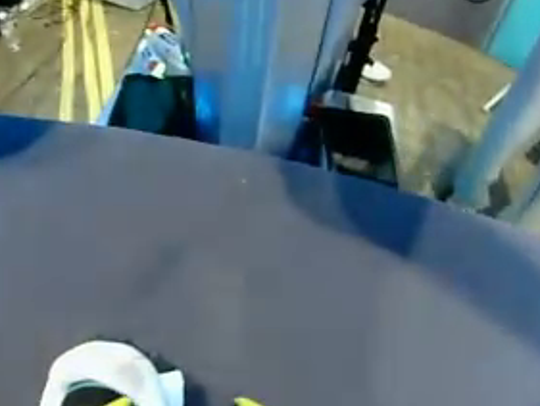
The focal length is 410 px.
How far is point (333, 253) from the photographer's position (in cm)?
37.3

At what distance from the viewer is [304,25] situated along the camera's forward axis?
62.5 centimetres

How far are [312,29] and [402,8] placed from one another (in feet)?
5.546

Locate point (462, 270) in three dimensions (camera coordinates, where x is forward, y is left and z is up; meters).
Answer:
(0.387, -0.203, -0.063)

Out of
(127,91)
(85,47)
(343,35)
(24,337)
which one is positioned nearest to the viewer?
(24,337)

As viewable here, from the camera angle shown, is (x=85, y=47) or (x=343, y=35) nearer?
(x=343, y=35)

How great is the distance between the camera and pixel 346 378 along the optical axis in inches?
12.45

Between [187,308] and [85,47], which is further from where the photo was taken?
[85,47]

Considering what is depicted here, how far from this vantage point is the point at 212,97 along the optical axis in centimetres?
78.0

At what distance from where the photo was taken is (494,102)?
1.756 meters

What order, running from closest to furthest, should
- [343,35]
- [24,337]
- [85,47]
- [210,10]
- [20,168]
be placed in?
[24,337] → [20,168] → [210,10] → [343,35] → [85,47]

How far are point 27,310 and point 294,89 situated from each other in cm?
60.4

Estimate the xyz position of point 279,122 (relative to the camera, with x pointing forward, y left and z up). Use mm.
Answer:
(814, -23, 163)

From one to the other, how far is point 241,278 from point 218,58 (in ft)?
1.548

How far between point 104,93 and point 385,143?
1.064 meters

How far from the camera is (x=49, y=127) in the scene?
1.332ft

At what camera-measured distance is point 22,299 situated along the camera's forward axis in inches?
11.97

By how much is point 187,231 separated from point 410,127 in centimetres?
142.6

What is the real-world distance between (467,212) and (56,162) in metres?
0.452

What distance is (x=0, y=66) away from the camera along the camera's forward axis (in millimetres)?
1503

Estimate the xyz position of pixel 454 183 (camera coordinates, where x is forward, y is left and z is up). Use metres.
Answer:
(1.421, -0.699, 0.085)

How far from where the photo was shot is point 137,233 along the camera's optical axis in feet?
1.163

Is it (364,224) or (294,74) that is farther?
(294,74)
